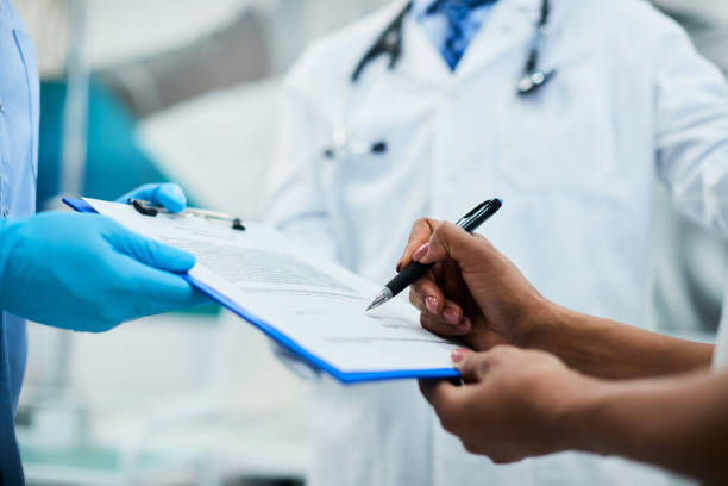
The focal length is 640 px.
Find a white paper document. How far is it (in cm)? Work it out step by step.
Location: (300, 296)
Edges: (86, 199), (453, 374)
Span in pixels = √((453 − 86)² + (374 − 199)²) = 407 px
Real span ≈ 31.1 cm
Distance = focal length × real span ÷ span in pixels = 640 × 31.1 ÷ 407 = 48.9 cm
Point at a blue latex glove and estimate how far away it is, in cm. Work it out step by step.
Location: (159, 195)
Edges: (117, 199), (186, 198)
Span in pixels = √((186 − 117)² + (199 − 198)²) = 69 px
Real span ≈ 6.5 cm
Distance = focal length × real span ÷ span in pixels = 640 × 6.5 ÷ 69 = 60.3 cm
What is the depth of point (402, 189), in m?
0.801
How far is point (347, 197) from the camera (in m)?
0.825
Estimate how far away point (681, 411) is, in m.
0.314
